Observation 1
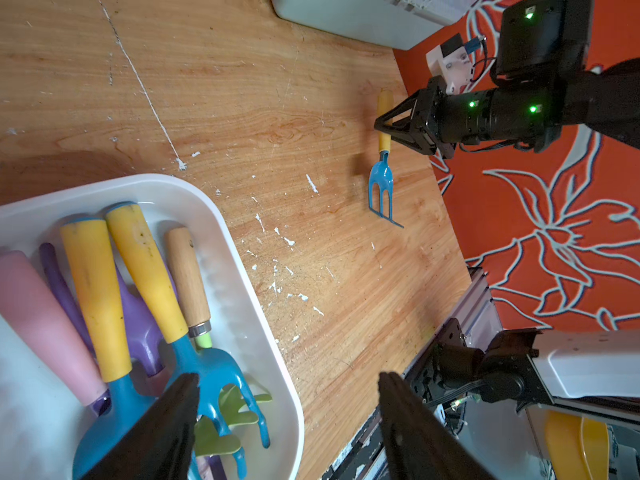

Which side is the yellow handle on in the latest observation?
left

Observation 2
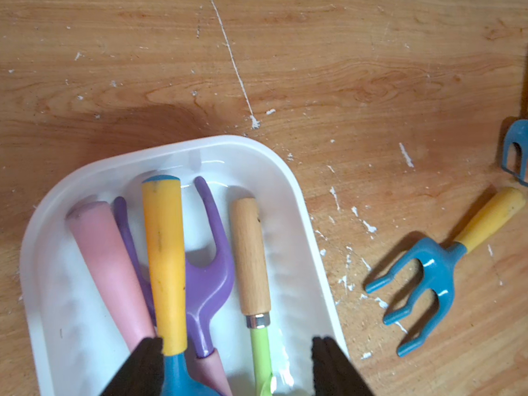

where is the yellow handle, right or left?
left

